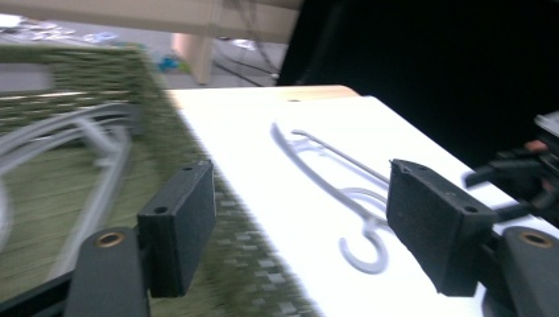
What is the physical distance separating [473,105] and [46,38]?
2346 mm

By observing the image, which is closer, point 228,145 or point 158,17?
point 228,145

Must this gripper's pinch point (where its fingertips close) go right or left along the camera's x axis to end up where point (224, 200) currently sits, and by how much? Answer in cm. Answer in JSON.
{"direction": "left", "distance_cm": 5.0}

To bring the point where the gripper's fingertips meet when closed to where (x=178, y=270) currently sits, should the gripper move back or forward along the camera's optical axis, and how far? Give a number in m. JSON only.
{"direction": "back", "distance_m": 0.043}

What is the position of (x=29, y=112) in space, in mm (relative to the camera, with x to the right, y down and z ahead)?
(-264, -48, 300)

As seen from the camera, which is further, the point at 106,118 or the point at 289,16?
the point at 289,16

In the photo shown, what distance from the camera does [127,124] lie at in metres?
0.363

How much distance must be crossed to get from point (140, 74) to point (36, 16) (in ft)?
4.733

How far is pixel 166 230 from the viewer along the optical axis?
0.220ft

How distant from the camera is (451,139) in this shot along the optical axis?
1.072m

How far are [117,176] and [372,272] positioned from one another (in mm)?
310

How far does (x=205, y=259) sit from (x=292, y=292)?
0.116m

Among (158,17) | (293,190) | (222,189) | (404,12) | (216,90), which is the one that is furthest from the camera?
(158,17)

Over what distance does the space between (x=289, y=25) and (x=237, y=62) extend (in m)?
0.575

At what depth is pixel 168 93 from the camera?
0.900 ft

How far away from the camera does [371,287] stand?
0.322 metres

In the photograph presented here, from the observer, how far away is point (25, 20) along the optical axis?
1.874 meters

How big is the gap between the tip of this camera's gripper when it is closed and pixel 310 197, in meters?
0.296

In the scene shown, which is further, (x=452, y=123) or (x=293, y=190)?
(x=452, y=123)

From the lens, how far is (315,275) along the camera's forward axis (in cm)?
31.3

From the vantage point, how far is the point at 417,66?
1149 millimetres

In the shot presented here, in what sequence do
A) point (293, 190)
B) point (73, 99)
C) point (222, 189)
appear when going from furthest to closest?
1. point (293, 190)
2. point (73, 99)
3. point (222, 189)

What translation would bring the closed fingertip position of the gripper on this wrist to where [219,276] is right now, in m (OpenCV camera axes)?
(-0.060, 0.092, 0.128)

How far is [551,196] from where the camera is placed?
0.333 meters

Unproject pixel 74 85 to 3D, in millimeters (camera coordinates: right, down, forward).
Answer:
(-223, -80, 308)

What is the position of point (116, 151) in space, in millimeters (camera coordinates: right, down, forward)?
(-183, -8, 319)

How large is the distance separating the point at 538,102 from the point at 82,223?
3.777 ft
